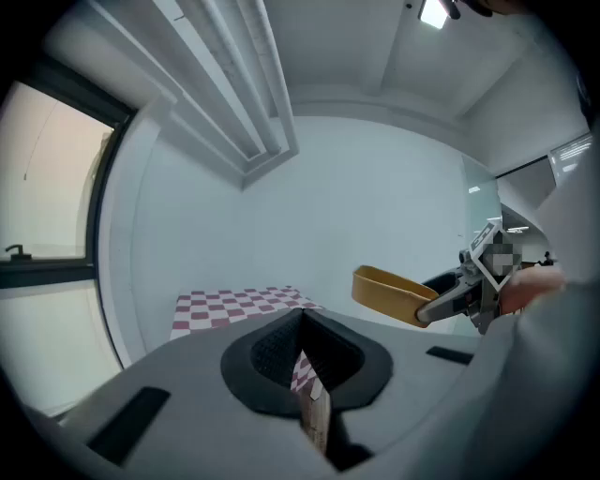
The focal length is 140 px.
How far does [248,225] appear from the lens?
1.296 m

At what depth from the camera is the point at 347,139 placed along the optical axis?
3.954 ft

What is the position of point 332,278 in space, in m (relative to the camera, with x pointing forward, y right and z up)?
(1.174, 0.268, -0.338)

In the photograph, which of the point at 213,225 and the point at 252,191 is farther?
the point at 252,191

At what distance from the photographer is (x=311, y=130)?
1258mm

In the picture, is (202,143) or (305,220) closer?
(202,143)

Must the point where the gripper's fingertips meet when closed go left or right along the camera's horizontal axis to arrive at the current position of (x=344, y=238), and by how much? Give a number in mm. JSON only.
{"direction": "right", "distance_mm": 362}

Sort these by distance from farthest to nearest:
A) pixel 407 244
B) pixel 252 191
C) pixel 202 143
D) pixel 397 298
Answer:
1. pixel 252 191
2. pixel 407 244
3. pixel 202 143
4. pixel 397 298

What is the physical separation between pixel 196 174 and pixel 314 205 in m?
0.938

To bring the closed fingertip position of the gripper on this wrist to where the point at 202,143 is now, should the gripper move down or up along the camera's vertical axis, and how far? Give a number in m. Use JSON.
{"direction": "up", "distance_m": 0.706}

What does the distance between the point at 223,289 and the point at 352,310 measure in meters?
1.177

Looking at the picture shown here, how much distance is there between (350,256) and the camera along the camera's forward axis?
3.816 feet

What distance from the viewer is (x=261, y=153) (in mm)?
1315

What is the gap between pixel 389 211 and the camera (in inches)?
44.46

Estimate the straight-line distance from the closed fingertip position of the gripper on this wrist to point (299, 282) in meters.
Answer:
1.147

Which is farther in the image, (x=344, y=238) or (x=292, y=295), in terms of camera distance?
(x=344, y=238)

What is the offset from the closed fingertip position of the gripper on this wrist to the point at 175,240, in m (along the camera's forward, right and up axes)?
(0.565, -0.745, 0.048)

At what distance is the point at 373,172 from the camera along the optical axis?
1.161 metres

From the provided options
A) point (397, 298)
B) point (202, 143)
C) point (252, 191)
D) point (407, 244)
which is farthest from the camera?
point (252, 191)

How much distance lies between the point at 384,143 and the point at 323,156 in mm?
657

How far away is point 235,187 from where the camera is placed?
4.008 ft

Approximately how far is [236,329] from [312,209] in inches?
47.25

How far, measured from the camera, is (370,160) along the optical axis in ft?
3.833

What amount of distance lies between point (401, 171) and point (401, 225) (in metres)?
0.541

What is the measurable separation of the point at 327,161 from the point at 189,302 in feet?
4.910

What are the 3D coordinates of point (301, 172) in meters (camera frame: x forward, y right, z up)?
(1.250, 0.003, 0.624)

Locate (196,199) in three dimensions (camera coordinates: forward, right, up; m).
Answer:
(0.800, -0.696, 0.270)
